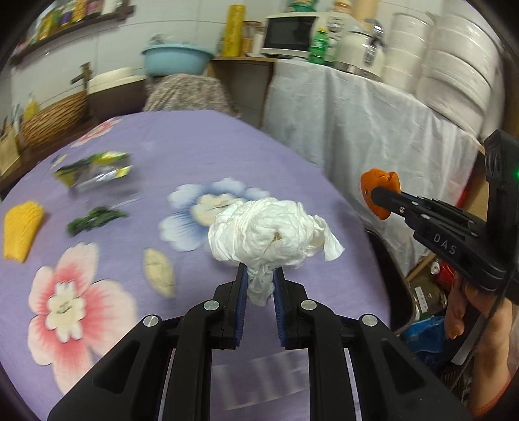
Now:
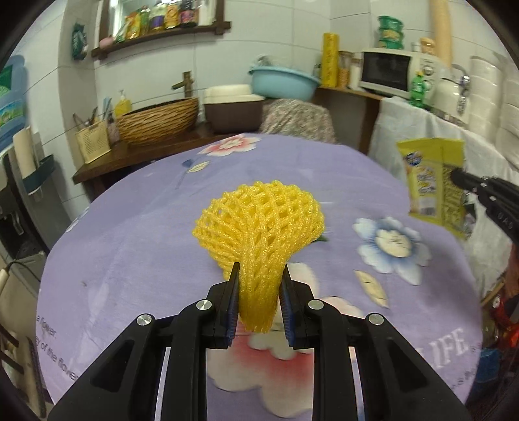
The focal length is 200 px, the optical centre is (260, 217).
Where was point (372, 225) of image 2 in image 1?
[195, 191]
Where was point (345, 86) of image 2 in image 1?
[244, 55]
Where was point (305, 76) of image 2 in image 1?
[195, 48]
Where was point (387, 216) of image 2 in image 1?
[226, 178]
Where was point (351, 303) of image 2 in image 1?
[126, 290]
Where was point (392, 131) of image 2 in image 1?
[286, 92]
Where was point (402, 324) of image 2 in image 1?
hidden
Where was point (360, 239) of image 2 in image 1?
[170, 209]
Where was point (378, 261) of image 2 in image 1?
[182, 235]
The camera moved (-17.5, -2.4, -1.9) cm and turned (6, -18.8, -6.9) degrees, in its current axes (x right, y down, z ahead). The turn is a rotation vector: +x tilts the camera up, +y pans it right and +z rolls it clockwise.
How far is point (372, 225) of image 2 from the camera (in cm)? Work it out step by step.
Match in image 1: (195, 191)
Lens distortion: too large to triangulate
Estimated depth ≈ 28.4 cm
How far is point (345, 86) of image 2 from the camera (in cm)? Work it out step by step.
Match in image 1: (244, 55)
Lens distortion: too large to triangulate
Estimated depth ≈ 79.5 cm
